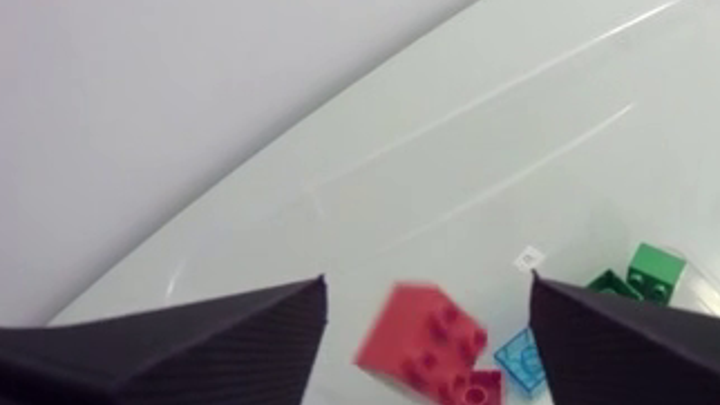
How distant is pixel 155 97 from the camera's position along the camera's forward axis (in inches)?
16.00

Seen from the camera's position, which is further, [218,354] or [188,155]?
[188,155]

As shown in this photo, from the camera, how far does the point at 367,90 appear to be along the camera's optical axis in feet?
1.609

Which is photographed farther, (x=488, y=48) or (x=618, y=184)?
(x=488, y=48)

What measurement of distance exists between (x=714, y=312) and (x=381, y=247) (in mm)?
237

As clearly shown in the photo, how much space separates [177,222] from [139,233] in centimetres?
4.7

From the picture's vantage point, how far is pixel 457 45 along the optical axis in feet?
1.624

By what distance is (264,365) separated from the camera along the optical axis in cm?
7.9

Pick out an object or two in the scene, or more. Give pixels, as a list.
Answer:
- red brick (428, 341)

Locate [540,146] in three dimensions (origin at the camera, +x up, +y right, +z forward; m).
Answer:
(0.043, 0.142, 0.381)

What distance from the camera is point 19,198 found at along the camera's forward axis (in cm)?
37.1

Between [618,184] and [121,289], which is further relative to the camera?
[121,289]

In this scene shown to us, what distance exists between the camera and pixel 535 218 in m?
0.343

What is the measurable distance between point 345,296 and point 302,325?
264 mm

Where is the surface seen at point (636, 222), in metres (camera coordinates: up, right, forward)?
(-0.017, 0.189, 0.313)

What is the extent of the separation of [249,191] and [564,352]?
0.397 m

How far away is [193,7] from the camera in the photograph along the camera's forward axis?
15.09 inches

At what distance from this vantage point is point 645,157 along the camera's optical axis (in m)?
0.341
